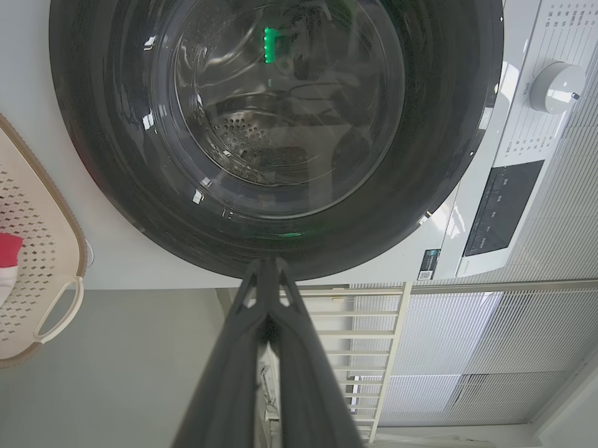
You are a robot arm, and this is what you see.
### In three-dimensional space, how far apart are the dark glossy control panel at x=500, y=208 and the round white dial at x=557, y=87?
Roughly 17.4 cm

### In three-dimensional space, how far apart are the spot at pixel x=47, y=431 and the spot at pixel x=189, y=242?
Roughly 49.1 cm

### In three-dimensional space, how far apart are the spot at pixel x=127, y=185 and the spot at pixel x=460, y=41?
Roughly 40.0 cm

